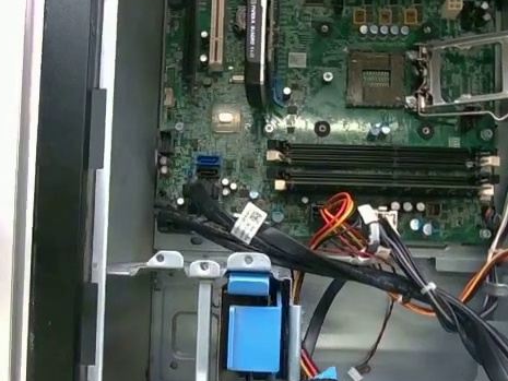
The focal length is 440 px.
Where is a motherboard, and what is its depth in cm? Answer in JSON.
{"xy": [308, 91], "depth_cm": 32.0}
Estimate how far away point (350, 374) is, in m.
0.324
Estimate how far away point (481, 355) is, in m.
0.226
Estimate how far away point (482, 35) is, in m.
0.296
